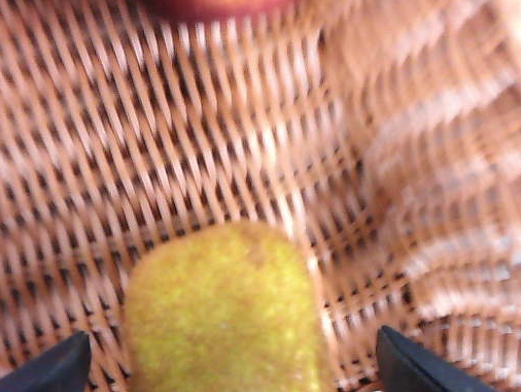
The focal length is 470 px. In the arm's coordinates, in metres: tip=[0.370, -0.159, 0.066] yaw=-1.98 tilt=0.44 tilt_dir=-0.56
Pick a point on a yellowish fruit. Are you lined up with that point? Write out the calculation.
Yellowish fruit: at (228, 353)
Where the gripper would land: (238, 342)
Offset right in the picture: about -0.004 m
Offset up in the picture: about 0.001 m
Picture right, in the arm's axes = (cos(yaw), sin(yaw)) = (cos(-1.98), sin(-1.98)) = (-0.398, -0.917)
Picture up, in the arm's axes = (-sin(yaw), cos(yaw)) = (0.917, -0.398)
Move = offset right * picture right + offset up * picture up = -0.004 * (-0.398, -0.917) + 0.001 * (0.917, -0.398) = (0.003, 0.003) m
Target = tip + move = (0.370, -0.159) + (0.003, 0.003) = (0.373, -0.156) m
Distance to move = sqrt(0.003^2 + 0.003^2) = 0.004 m
Lined up (within 0.02 m)? 0.004 < 0.02, so yes
